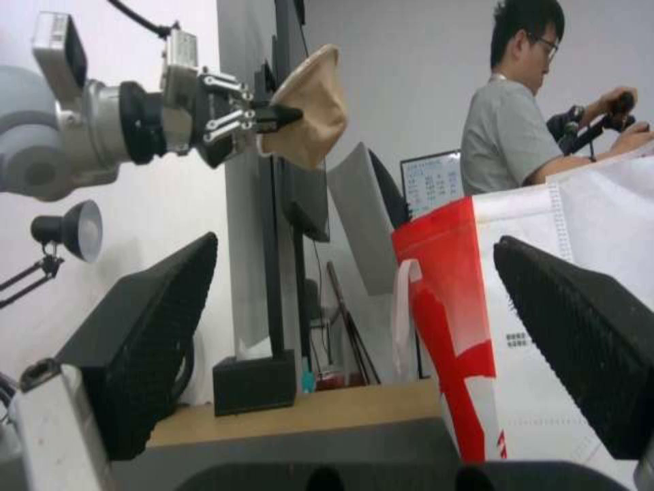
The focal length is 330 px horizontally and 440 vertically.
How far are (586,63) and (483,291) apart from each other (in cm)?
354.6

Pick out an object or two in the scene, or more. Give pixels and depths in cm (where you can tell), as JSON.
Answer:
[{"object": "bowl", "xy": [309, 113]}, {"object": "bag", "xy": [477, 307], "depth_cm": 39.2}]

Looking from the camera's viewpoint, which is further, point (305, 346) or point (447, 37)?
point (447, 37)

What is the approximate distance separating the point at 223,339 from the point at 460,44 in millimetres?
3162

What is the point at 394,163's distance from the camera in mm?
3126

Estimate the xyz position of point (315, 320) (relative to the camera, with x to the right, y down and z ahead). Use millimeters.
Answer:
(-101, 354, 2087)

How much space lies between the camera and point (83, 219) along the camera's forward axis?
2.721ft

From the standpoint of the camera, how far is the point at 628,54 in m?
2.90

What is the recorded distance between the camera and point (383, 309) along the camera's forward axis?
3.10 m

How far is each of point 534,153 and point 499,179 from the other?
0.454ft

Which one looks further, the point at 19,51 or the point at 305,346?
the point at 305,346

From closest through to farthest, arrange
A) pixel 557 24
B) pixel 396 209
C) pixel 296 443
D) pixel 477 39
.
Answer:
pixel 296 443, pixel 557 24, pixel 396 209, pixel 477 39

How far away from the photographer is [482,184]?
3.897ft

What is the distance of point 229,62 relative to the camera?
3.602 ft

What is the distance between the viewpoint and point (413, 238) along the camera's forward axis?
0.46 meters

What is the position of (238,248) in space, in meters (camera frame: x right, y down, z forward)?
(-0.299, 0.006, 1.068)

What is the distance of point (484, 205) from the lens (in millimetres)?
403

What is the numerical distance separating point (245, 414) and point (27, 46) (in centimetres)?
114.2
